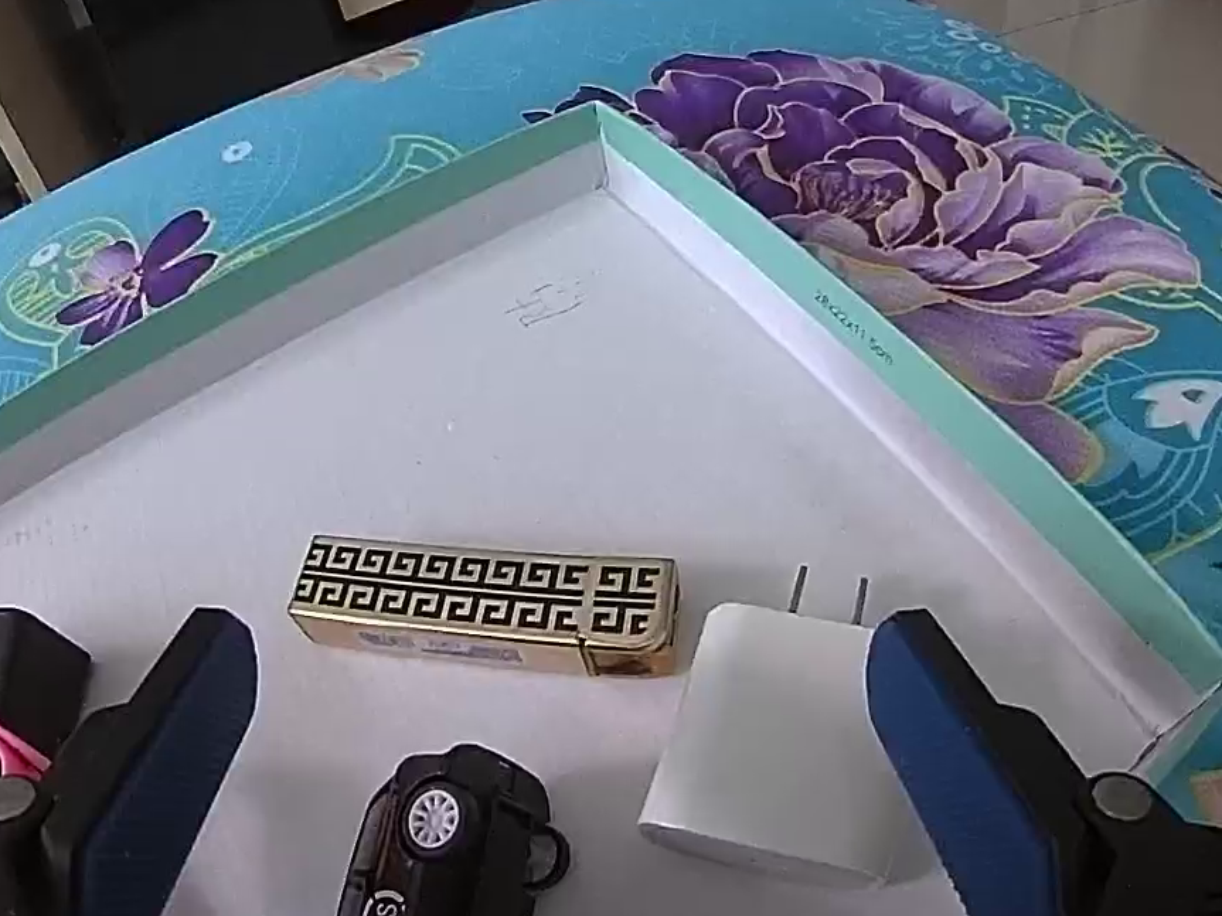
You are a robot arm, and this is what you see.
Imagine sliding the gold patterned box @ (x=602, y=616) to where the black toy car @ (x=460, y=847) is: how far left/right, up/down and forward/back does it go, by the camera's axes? 2.4 cm to the left; 2.8 cm down; 4.0 cm back
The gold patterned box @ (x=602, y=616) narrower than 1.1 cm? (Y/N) N
